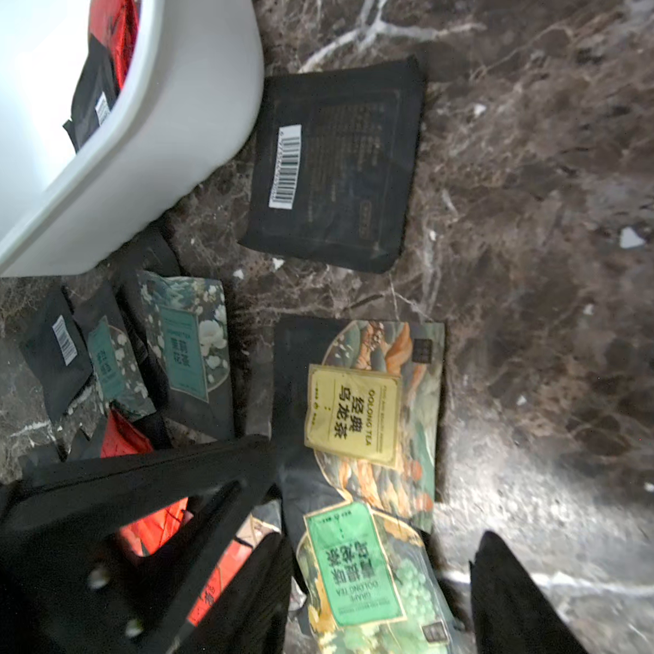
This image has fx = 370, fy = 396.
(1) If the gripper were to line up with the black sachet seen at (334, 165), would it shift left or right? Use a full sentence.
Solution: With respect to the fingers, the black sachet seen at (334, 165) is located on the left.
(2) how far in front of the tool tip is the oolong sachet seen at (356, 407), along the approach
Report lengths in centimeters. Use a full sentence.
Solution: Only counting the approach direction, the oolong sachet seen at (356, 407) is forward of the fingertip plane by 7.7 cm.
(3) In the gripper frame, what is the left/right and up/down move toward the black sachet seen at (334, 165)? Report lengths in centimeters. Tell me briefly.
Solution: Go 2.0 cm left and 7.8 cm up.
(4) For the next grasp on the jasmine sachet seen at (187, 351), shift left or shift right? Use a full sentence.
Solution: The lateral correction needed for the jasmine sachet seen at (187, 351) is to the left.
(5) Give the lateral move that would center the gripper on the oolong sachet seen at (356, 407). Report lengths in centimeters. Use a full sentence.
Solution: Measured left/right from the fingertips, the oolong sachet seen at (356, 407) sits 1.0 cm left.
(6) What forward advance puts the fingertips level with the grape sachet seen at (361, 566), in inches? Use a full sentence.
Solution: The fingertips would draw level with the grape sachet seen at (361, 566) after a forward move of 1.8 in.
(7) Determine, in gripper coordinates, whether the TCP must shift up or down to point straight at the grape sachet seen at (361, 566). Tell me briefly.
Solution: You'd move down.
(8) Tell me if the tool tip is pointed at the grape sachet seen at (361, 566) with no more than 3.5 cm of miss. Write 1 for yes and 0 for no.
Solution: 0
